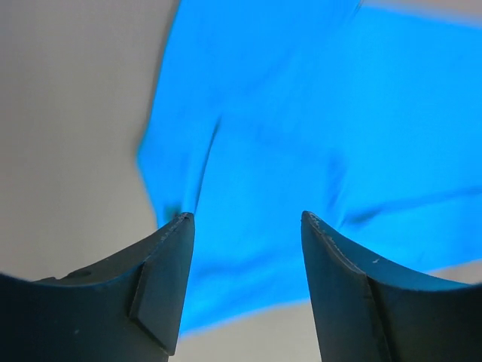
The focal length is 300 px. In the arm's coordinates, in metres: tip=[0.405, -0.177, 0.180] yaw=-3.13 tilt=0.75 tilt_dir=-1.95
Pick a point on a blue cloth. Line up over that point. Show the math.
Blue cloth: at (335, 109)
Where the gripper would land: (196, 173)
Offset right in the image ≈ 0.160 m
Offset up in the image ≈ 0.064 m
Image right, in the arm's axes = (cos(yaw), sin(yaw)) = (cos(-3.13), sin(-3.13)) = (-1.000, -0.012)
Image up, in the arm's axes = (-sin(yaw), cos(yaw)) = (0.012, -1.000)
Move = offset right × image right + offset up × image up = 0.160 × (-1.000, -0.012) + 0.064 × (0.012, -1.000) = (-0.159, -0.066) m
New position = tip + move = (0.405, -0.177) + (-0.159, -0.066) = (0.246, -0.243) m
Distance to move = √((-0.159)² + (-0.066)²) = 0.172 m
Lined up before the move (within 0.02 m)? 0.172 ≥ 0.02, so no
